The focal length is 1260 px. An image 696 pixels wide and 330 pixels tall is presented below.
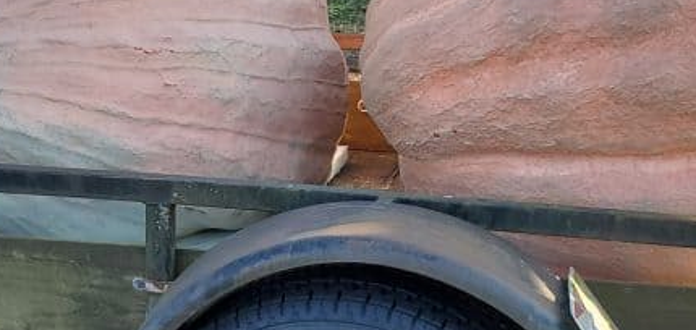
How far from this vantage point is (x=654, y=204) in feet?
7.90

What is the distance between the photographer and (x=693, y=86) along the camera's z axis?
2.33 m

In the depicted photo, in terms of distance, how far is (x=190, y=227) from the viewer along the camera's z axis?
2845mm

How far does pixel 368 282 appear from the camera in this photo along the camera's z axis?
2.20 meters

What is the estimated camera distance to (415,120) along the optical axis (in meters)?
2.63

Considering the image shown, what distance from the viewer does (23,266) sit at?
95.4 inches

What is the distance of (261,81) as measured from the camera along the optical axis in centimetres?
292

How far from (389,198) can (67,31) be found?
35.8 inches

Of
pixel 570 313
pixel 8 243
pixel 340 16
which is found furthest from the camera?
pixel 340 16

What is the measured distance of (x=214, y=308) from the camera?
2.22 m

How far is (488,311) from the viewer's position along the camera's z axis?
2.18 metres

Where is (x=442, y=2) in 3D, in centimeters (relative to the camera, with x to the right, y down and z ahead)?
(20, -35, 265)

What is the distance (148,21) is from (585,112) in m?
1.01

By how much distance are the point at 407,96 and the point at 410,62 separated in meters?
0.07

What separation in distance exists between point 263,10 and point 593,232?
3.80ft

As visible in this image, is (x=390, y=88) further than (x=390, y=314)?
Yes

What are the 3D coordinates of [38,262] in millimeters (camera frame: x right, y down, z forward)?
(-593, 187, 2414)

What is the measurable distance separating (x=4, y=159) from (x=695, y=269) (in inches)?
57.6

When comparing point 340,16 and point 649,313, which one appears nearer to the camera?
point 649,313

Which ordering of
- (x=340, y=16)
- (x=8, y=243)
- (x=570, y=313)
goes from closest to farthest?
(x=570, y=313) → (x=8, y=243) → (x=340, y=16)

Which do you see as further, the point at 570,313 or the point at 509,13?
the point at 509,13

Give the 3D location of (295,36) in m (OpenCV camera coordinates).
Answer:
(-0.13, -0.31, 3.04)

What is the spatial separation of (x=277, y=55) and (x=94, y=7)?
45 cm
